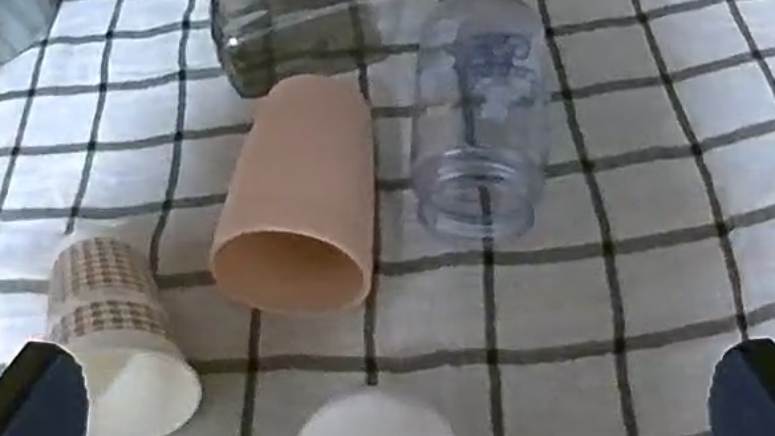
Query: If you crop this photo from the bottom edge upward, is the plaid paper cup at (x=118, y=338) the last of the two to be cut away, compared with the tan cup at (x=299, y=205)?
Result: no
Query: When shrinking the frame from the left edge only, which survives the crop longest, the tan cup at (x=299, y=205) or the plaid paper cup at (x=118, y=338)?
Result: the tan cup
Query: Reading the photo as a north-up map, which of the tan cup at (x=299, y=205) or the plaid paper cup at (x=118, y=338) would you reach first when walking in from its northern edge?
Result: the tan cup
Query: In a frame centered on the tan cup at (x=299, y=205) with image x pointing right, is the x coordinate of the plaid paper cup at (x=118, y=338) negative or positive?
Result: negative
